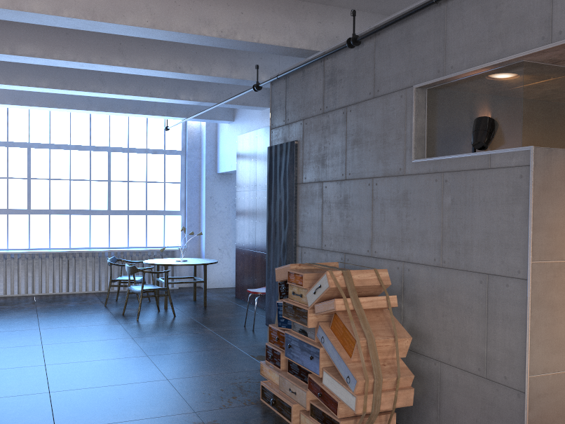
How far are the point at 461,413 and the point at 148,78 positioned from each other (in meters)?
7.41

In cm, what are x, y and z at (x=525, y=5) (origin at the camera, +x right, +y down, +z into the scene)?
(148, -126, 375)

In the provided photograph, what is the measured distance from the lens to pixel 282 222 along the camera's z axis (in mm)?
7210

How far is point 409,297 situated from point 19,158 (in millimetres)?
10044

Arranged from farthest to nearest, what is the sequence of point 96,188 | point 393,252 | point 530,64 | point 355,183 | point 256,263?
point 96,188 > point 256,263 > point 355,183 > point 393,252 > point 530,64

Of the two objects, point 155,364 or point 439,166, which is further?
point 155,364

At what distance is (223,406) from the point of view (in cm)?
548

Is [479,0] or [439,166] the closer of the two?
[479,0]

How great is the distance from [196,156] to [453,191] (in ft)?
32.8

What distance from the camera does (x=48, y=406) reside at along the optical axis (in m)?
5.50

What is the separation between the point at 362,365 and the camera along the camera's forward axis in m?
4.20

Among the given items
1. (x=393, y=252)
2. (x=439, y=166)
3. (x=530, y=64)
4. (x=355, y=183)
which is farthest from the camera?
(x=355, y=183)

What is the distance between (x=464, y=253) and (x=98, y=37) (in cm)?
543

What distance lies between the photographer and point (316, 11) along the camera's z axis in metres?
6.75

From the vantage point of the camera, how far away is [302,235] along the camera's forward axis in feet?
22.3

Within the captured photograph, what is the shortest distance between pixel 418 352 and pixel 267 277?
3170 mm

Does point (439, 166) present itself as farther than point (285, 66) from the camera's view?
No

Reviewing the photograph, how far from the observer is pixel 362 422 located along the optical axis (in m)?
4.40

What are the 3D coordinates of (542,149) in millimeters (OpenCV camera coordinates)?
(1582, -381, 3710)

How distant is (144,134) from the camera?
13498 mm

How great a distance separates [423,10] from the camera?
475cm

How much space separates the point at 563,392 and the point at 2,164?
1148cm

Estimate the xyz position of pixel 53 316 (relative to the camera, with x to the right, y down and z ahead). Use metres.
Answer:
(-3.61, 1.66, 10.01)
